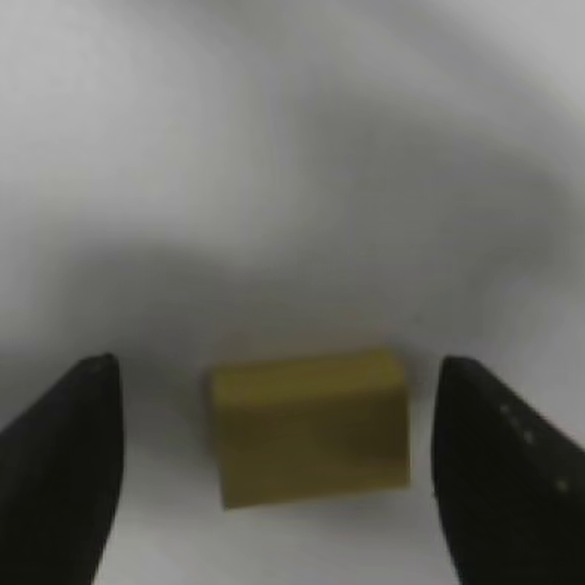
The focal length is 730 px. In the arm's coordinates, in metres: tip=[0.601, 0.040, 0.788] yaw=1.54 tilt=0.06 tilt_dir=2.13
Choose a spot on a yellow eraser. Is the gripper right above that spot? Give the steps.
Yellow eraser: at (309, 427)
Spot straight below the gripper: (274, 408)
Offset right in the image ~ 0.006 m
Offset up in the image ~ -0.003 m
Image right, in the arm's axes = (cos(yaw), sin(yaw)) = (cos(1.54), sin(1.54)) = (0.031, 1.000)
Image up, in the arm's axes = (-sin(yaw), cos(yaw)) = (-1.000, 0.031)
Move = offset right * image right + offset up * image up = 0.006 * (0.031, 1.000) + (-0.003) * (-1.000, 0.031) = (0.003, 0.006) m
Goal = tip + move = (0.601, 0.040) + (0.003, 0.006) = (0.604, 0.046) m
Distance to move = sqrt(0.003**2 + 0.006**2) = 0.007 m
Lined up (within 0.02 m)? 0.007 < 0.02, so yes
